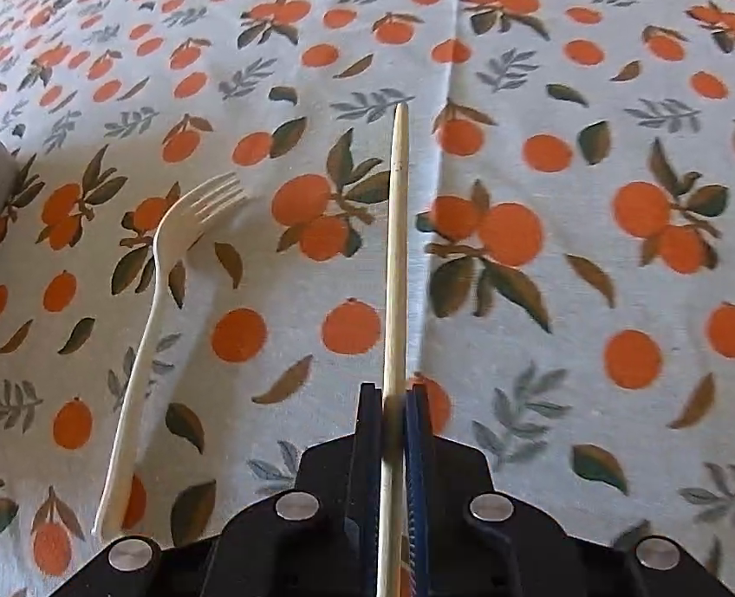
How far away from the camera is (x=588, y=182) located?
0.195 metres

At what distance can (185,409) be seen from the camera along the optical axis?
180 mm

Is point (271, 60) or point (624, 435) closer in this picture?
point (624, 435)

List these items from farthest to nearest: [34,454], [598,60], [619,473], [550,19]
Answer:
1. [550,19]
2. [598,60]
3. [34,454]
4. [619,473]

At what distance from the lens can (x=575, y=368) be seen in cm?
16.2

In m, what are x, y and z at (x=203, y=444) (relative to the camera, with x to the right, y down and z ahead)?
(-0.056, 0.050, 0.173)

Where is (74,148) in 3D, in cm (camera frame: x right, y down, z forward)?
(-17.3, -8.5, 27.0)

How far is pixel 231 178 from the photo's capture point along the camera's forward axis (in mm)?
226

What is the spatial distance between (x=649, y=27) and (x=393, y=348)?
243 millimetres

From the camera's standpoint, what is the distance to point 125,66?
30.3cm

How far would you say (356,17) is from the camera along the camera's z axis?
10.90 inches

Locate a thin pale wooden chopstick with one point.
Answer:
(393,241)

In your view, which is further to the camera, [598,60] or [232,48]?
[232,48]

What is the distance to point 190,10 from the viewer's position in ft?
1.057

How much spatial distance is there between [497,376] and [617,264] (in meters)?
0.061

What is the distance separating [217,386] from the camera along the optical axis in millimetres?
182

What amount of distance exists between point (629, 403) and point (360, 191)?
0.426 feet

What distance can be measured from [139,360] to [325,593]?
145mm
